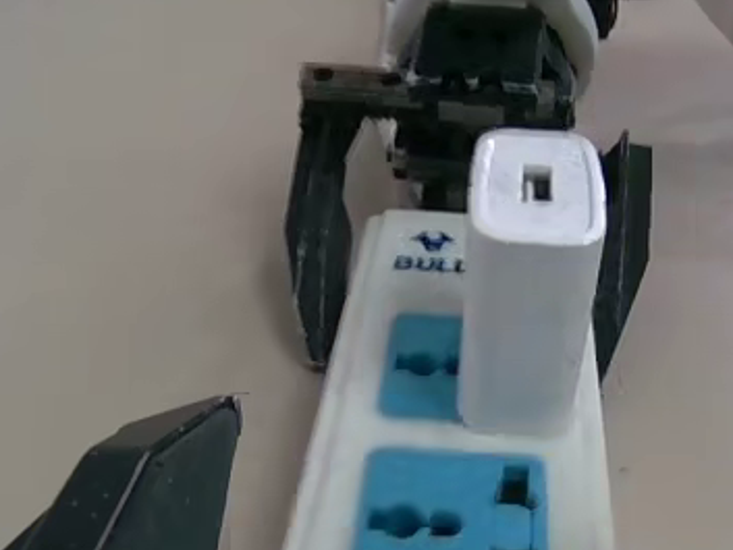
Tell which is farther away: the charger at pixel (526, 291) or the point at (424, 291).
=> The point at (424, 291).
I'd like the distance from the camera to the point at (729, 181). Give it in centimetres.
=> 30.0 cm.
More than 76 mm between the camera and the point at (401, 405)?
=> Yes.
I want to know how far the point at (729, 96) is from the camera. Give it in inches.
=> 14.0 in.
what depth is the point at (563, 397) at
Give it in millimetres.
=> 145 mm.
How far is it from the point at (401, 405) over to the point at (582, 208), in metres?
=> 0.053 m.
